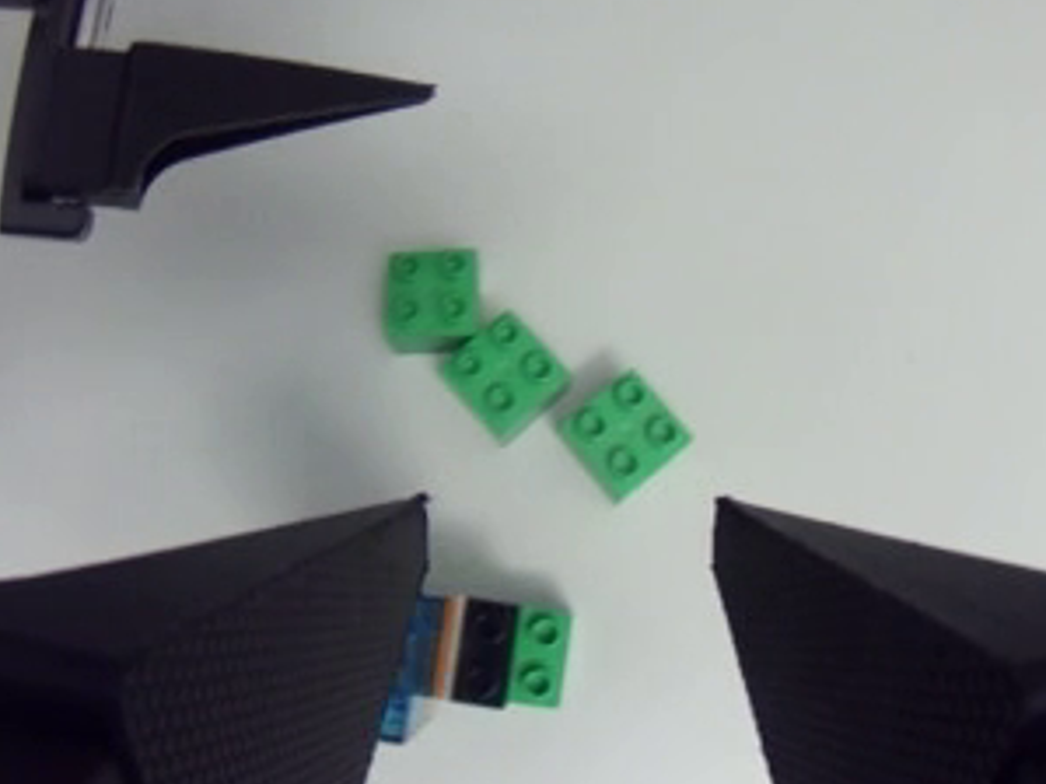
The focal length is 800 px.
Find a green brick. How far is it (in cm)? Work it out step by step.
Location: (624, 432)
Edge pixels: (584, 466), (660, 404)
Size in the image = √((660 − 584)² + (466 − 404)²) = 98 px
True size ≈ 3.2 cm
Depth = focal length × true size ÷ size in the image = 800 × 3.2 ÷ 98 = 26.1 cm
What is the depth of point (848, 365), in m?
0.284
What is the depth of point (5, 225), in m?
0.135
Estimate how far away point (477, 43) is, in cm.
33.0
